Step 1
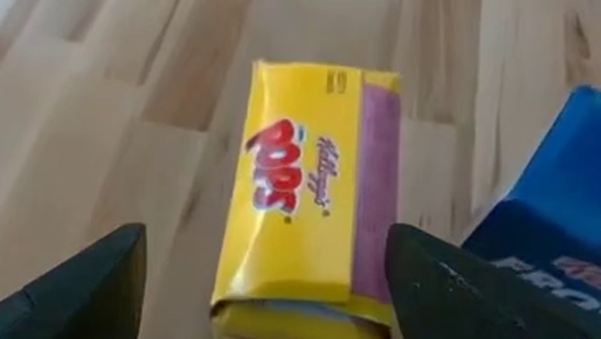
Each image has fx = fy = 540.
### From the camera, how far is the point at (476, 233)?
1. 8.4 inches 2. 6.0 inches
2. 6.0 inches

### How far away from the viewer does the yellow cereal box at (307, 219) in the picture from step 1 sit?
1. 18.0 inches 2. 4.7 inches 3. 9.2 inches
2. 4.7 inches

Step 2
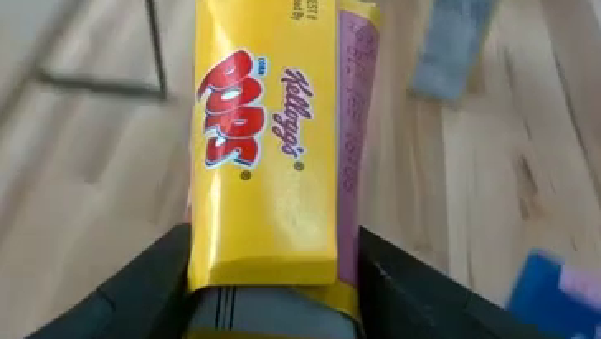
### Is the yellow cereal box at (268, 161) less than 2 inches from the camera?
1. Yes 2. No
2. No

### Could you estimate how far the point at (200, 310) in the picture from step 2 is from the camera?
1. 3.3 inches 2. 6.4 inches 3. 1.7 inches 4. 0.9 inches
1. 3.3 inches

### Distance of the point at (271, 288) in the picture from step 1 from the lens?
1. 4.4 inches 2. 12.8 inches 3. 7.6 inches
1. 4.4 inches

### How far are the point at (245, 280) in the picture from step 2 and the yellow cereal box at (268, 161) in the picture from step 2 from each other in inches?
0.8 inches.

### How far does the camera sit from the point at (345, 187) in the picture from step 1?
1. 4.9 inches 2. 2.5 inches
1. 4.9 inches

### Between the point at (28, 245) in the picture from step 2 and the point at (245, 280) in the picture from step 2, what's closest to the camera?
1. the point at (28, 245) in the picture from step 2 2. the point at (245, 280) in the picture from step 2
2. the point at (245, 280) in the picture from step 2

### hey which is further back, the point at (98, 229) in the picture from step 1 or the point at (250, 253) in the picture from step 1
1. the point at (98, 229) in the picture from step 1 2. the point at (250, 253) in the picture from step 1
1. the point at (98, 229) in the picture from step 1

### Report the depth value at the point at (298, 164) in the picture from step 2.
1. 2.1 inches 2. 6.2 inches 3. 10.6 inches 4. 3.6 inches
4. 3.6 inches

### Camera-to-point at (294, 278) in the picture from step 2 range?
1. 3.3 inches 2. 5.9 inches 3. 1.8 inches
1. 3.3 inches

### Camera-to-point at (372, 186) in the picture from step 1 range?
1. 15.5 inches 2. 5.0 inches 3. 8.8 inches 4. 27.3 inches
2. 5.0 inches

